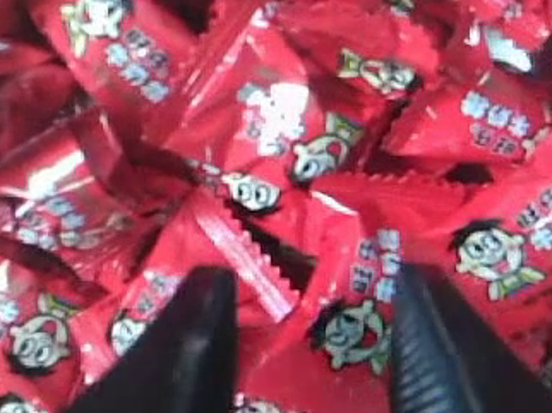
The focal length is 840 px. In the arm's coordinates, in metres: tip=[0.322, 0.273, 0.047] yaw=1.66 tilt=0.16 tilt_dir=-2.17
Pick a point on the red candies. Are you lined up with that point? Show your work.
Red candies: at (288, 119)
Where the gripper would land: (332, 250)
Gap right in the picture ≈ -0.009 m
Gap up in the picture ≈ 0.021 m
Picture right, in the arm's axes = (cos(yaw), sin(yaw)) = (cos(1.66), sin(1.66)) = (-0.089, 0.996)
Picture up, in the arm's axes = (-sin(yaw), cos(yaw)) = (-0.996, -0.089)
Move = gap right * picture right + gap up * picture up = -0.009 * (-0.089, 0.996) + 0.021 * (-0.996, -0.089) = (-0.020, -0.011) m
New position = tip + move = (0.322, 0.273) + (-0.020, -0.011) = (0.302, 0.262) m
Length of the move = sqrt((-0.020)^2 + (-0.011)^2) = 0.023 m
Lined up (within 0.02 m)? 0.023 >= 0.02, so no
